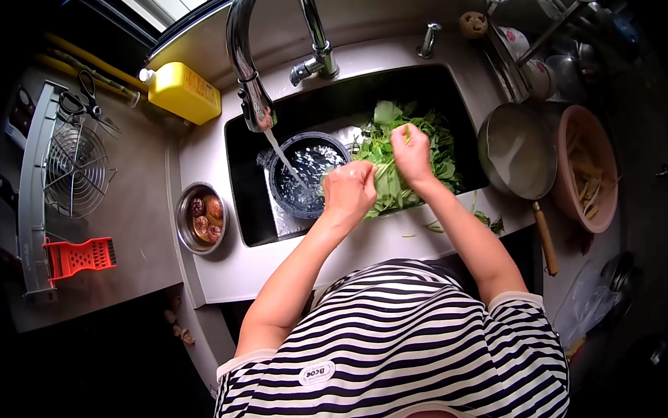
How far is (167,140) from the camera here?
50.9 centimetres

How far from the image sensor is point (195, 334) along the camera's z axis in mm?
483

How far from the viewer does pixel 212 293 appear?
0.53 metres

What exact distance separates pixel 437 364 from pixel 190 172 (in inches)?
27.07

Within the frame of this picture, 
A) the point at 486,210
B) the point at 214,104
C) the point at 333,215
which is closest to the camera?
the point at 333,215

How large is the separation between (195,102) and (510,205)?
2.651 ft

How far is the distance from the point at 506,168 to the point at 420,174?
0.27m

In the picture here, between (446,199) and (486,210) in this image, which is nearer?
(446,199)

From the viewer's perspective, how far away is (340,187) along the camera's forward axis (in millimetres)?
313

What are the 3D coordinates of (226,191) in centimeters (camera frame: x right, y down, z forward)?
(-27.2, -4.4, 52.9)

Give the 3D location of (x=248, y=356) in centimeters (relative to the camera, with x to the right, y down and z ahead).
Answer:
(-10.3, 17.2, 21.4)

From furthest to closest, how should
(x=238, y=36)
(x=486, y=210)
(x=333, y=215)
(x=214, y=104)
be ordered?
1. (x=214, y=104)
2. (x=486, y=210)
3. (x=333, y=215)
4. (x=238, y=36)

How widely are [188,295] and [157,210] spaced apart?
0.24 m

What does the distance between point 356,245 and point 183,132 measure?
1.903ft

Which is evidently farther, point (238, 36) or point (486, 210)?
point (486, 210)

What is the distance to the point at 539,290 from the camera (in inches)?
16.20

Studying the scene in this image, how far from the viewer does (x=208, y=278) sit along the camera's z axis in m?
0.53

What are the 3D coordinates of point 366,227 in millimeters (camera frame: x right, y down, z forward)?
(68, 39, 479)

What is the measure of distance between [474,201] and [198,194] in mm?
680

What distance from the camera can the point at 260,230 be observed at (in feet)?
2.27

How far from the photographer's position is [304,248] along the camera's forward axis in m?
0.32

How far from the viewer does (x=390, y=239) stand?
472 mm
